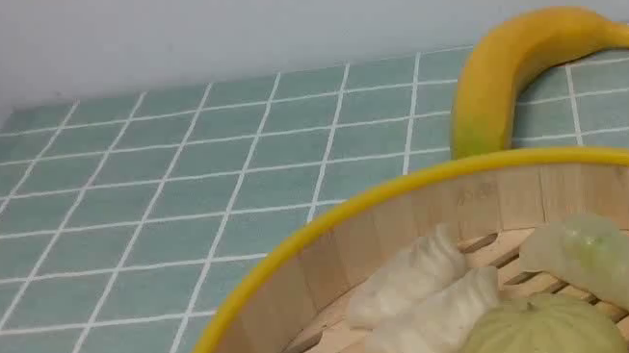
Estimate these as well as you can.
The 3D distance between the point at (162, 76) and the point at (522, 291) comes to 0.341 metres.
The 3D distance between the point at (480, 100) and the point at (182, 251) comes to 0.169 metres.
From the camera, the point at (162, 76) is more distant than the point at (8, 264) by 0.135 metres.
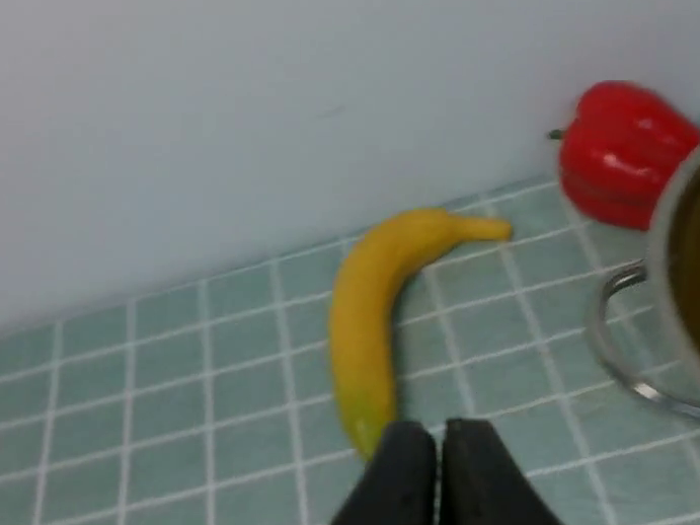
The 3D distance between the point at (627, 515) and the point at (167, 113) comes to 0.314 metres.
The 3D distance between the point at (688, 236) and the point at (549, 170) comes to 0.154 metres.
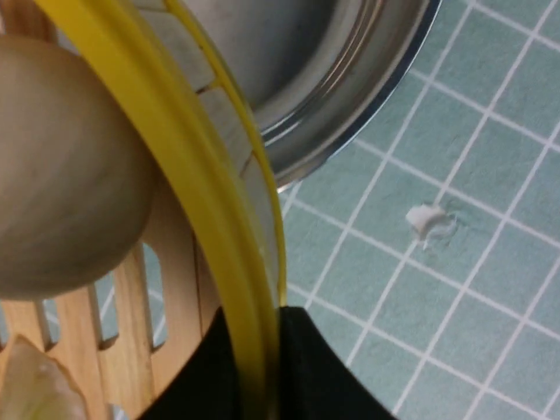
The 3D distance between the point at (17, 398) and the point at (353, 317) comes to 0.228 metres.
The 3D distance between the point at (510, 78) and the point at (349, 55) comes to 0.096 metres.
